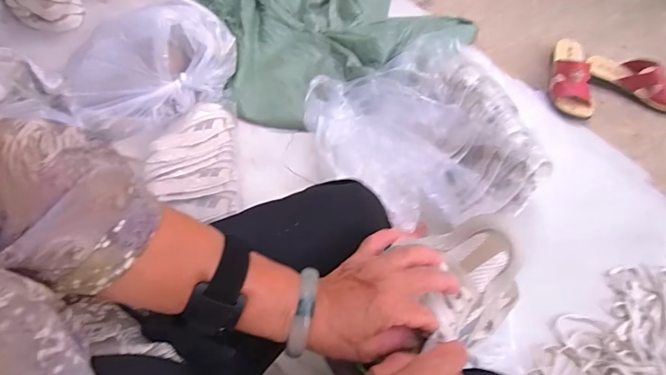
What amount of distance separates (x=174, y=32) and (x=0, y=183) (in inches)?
26.63

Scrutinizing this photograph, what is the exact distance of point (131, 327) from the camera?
0.304 m

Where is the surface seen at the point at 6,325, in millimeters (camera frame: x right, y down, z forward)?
(-137, 58, 174)

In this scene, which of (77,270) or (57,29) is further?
(57,29)

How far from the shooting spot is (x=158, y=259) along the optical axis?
0.855 ft

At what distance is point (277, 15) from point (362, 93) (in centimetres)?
40.1

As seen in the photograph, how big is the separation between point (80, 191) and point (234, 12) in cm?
102.7

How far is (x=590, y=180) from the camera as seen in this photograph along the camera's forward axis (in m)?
0.862

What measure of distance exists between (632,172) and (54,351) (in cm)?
101.8

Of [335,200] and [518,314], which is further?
[518,314]

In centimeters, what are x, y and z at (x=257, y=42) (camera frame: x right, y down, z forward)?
(-20.3, -38.6, 111.0)

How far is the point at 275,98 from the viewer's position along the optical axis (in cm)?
100.7

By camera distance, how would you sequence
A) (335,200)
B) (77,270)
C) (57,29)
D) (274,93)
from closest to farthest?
(77,270) → (335,200) → (274,93) → (57,29)

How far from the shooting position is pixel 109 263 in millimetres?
246

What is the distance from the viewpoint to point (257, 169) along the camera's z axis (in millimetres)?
975

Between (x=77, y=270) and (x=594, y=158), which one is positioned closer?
(x=77, y=270)

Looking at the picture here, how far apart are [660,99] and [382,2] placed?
687mm

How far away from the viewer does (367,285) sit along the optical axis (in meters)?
0.312

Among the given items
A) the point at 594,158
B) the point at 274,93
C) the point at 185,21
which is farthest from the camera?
the point at 274,93

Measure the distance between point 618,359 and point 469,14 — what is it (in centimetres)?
88.6

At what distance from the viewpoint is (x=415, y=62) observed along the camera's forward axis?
875mm

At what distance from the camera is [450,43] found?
2.868 ft

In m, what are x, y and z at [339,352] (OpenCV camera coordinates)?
(0.005, 0.121, 0.306)
